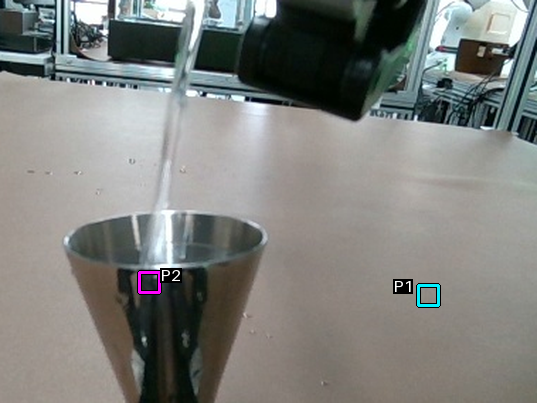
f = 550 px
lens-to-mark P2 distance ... 0.11 m
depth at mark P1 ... 0.42 m
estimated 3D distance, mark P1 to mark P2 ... 0.35 m
